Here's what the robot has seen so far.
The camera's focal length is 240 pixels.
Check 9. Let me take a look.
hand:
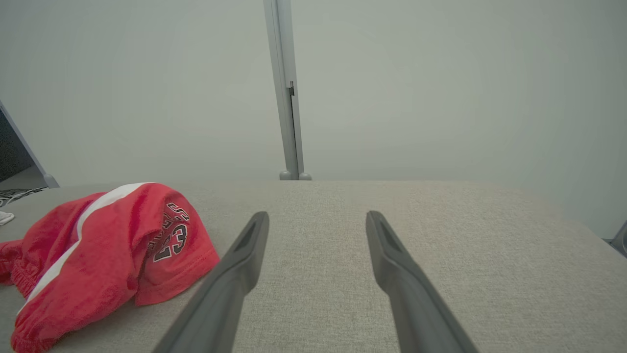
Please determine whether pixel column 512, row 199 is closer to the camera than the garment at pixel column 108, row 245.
no
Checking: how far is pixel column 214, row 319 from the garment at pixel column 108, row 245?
approx. 210mm
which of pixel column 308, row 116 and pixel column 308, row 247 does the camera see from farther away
pixel column 308, row 116
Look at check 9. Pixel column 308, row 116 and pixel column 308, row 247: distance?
approx. 478mm
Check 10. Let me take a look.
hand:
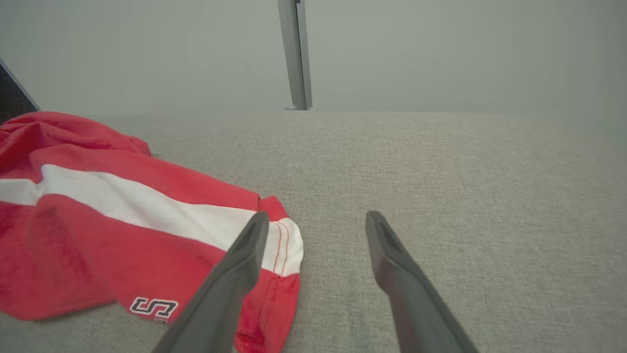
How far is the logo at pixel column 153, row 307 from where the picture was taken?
approx. 131mm
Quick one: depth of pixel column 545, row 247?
approx. 164mm
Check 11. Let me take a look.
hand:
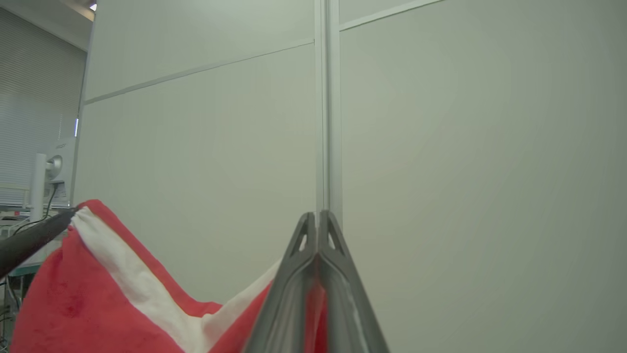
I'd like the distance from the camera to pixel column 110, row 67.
approx. 911mm
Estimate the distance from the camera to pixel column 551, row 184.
approx. 418mm
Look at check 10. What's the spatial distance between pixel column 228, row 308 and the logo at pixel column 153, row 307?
approx. 98mm
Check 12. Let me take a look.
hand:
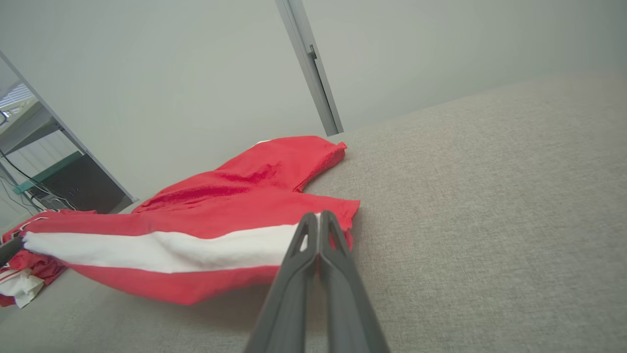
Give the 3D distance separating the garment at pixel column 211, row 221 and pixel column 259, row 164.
approx. 177mm
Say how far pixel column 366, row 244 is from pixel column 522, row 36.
approx. 683mm
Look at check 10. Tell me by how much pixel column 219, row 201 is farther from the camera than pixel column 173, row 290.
approx. 29mm
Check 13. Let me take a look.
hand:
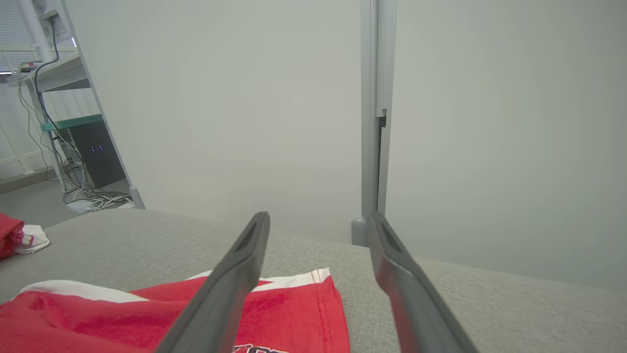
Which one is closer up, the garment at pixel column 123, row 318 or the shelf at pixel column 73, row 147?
the garment
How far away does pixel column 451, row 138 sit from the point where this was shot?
approx. 446mm
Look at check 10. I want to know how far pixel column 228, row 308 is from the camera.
approx. 65mm
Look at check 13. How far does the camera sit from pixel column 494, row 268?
approx. 503mm
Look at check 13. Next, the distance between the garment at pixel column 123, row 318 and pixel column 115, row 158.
approx. 2095mm
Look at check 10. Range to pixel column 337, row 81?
approx. 601mm
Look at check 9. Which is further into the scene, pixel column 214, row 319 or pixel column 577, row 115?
pixel column 577, row 115
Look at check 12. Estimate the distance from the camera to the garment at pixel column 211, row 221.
approx. 192mm
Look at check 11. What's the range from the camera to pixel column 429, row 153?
approx. 499mm
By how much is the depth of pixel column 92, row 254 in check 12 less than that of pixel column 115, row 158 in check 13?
1580mm
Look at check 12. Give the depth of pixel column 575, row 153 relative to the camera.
approx. 202mm
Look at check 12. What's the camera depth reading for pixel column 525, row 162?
approx. 214mm
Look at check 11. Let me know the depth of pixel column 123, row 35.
approx. 912mm
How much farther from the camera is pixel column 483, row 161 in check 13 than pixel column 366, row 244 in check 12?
232mm
